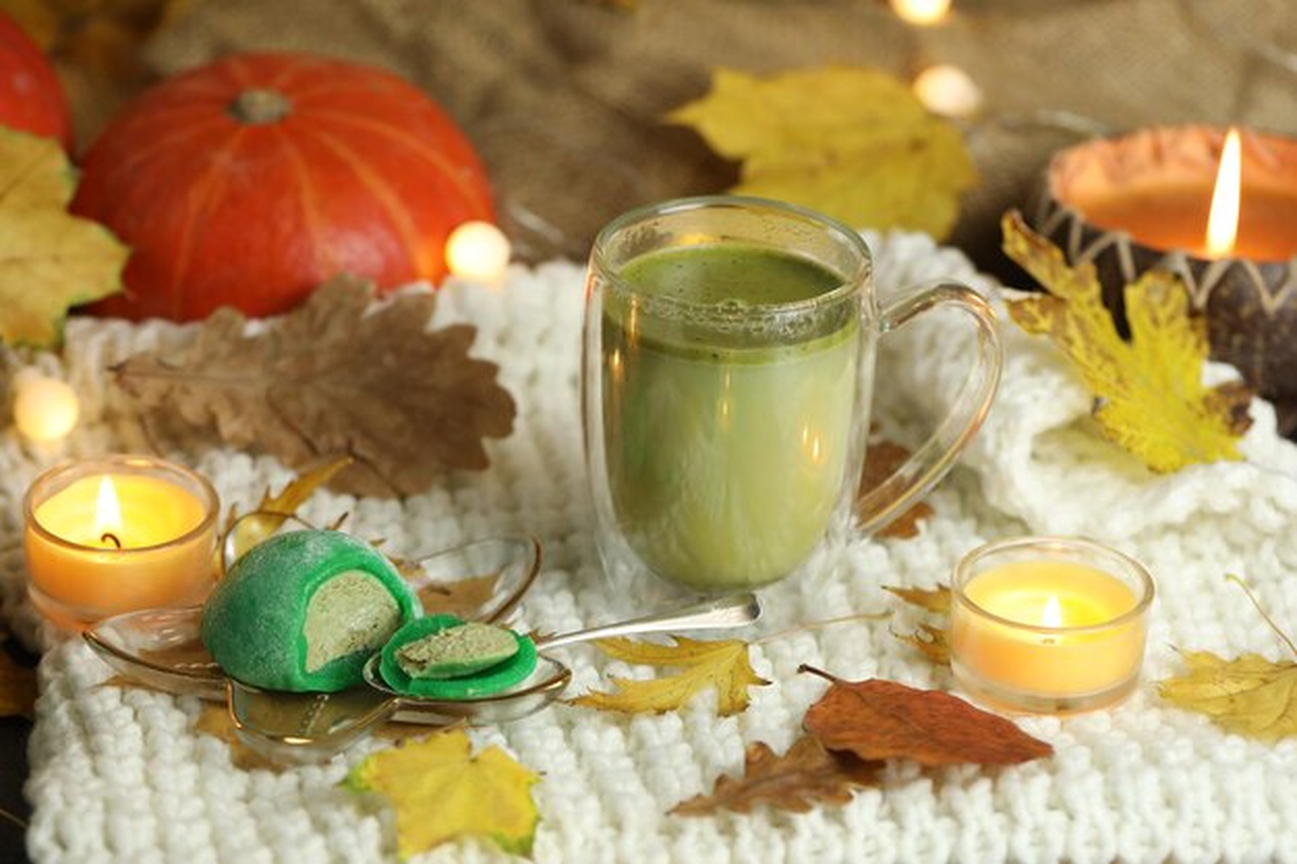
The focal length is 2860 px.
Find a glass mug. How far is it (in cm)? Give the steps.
Position in the image: (744, 388)
Endpoints: (686, 587), (798, 210)
Apparent span = √((798 − 686)² + (587 − 210)²) = 393 px
Real span ≈ 10.4 cm
Depth = focal length × real span / apparent span = 2860 × 10.4 / 393 = 75.7 cm
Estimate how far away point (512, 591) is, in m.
0.77
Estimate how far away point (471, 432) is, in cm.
83.5
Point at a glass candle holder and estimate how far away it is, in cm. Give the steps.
Position in the image: (1049, 624)
Endpoints: (952, 624), (1146, 622)
Apparent span = √((1146 − 952)² + (624 − 622)²) = 194 px
Real span ≈ 5.0 cm
Depth = focal length × real span / apparent span = 2860 × 5.0 / 194 = 73.7 cm
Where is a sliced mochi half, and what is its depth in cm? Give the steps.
Position in the image: (305, 612)
Endpoints: (204, 639), (409, 587)
Apparent span = √((409 − 204)² + (639 − 587)²) = 211 px
Real span ≈ 5.3 cm
Depth = focal length × real span / apparent span = 2860 × 5.3 / 211 = 71.8 cm
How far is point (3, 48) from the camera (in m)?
0.99
